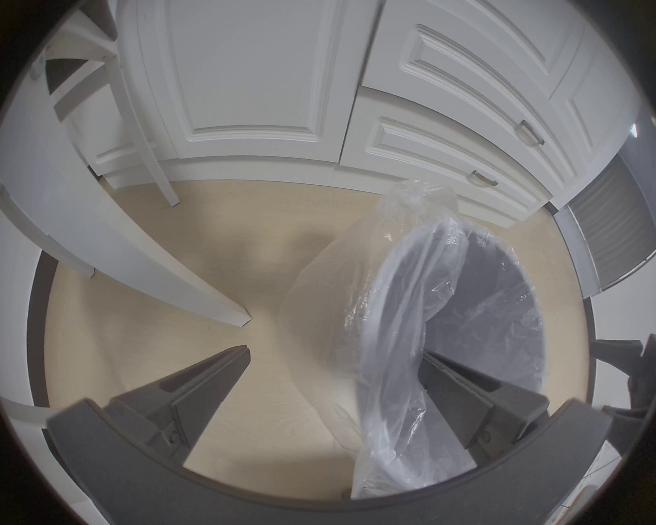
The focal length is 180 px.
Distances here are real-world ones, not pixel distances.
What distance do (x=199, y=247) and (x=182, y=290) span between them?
11.21 inches

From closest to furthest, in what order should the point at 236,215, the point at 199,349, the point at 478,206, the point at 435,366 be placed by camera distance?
the point at 435,366 < the point at 199,349 < the point at 236,215 < the point at 478,206

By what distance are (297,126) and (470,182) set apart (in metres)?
0.471

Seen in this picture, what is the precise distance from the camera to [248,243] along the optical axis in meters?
0.360

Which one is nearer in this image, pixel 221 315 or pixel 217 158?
pixel 221 315

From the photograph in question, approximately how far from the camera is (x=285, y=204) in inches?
16.32

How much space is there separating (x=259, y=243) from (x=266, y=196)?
135 millimetres

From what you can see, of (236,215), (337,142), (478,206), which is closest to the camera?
(337,142)

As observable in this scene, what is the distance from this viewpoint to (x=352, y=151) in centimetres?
34.6

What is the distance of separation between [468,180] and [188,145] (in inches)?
28.23

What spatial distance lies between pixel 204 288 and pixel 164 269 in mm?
67

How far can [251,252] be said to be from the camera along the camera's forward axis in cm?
35.3

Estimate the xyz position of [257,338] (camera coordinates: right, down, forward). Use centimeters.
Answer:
(-12.6, 13.6, 28.9)

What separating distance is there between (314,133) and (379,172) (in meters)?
0.178

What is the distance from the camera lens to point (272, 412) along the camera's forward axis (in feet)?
0.784

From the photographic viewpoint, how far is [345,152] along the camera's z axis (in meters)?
0.350

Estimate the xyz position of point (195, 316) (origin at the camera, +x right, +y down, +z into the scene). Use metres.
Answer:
(-0.253, 0.103, 0.282)

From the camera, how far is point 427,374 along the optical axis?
7.5 cm

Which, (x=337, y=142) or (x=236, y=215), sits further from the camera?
(x=236, y=215)

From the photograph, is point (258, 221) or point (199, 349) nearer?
point (199, 349)

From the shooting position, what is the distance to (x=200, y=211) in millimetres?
372

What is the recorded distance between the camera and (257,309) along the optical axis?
310mm

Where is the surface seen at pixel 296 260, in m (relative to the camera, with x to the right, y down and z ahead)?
(-0.064, -0.005, 0.363)
